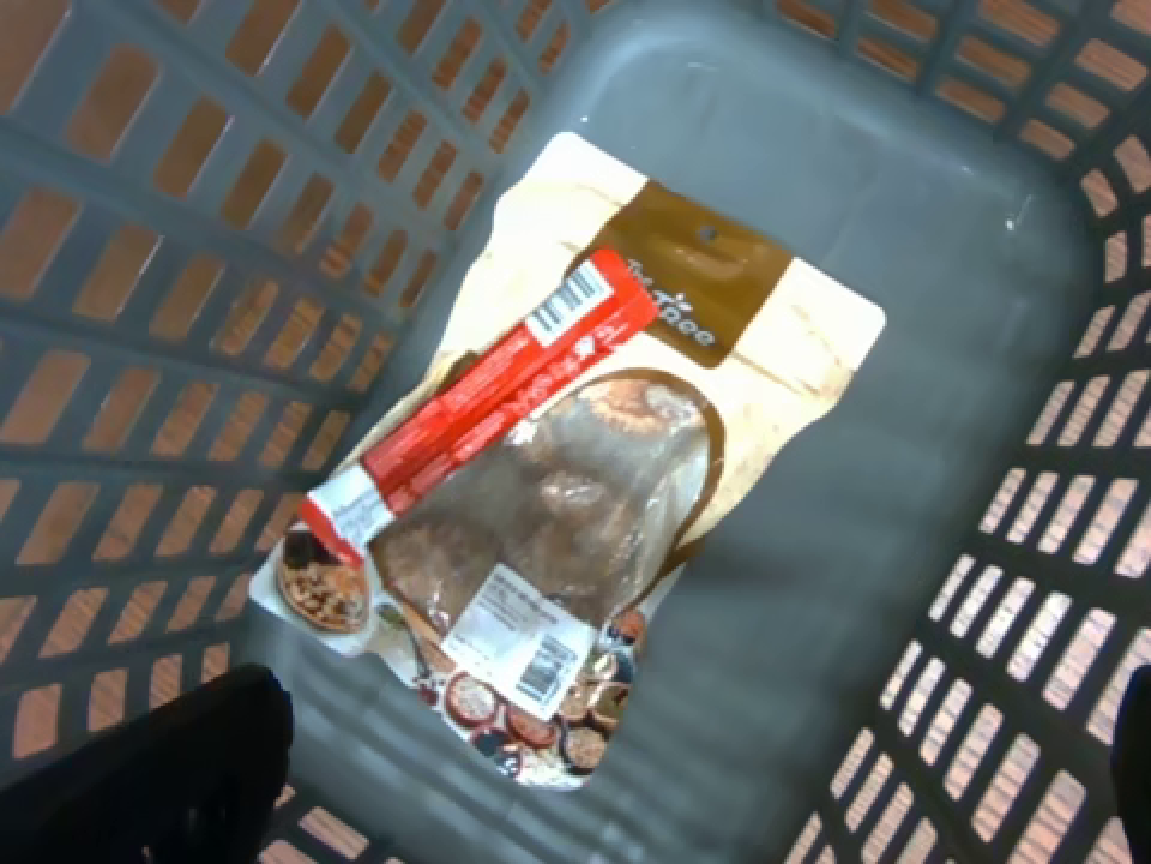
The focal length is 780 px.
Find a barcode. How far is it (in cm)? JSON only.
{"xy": [581, 291], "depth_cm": 29.0}
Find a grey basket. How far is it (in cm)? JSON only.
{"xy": [1135, 178], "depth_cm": 26.5}
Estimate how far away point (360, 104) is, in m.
0.235
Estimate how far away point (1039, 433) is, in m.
0.283
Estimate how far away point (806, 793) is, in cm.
29.6
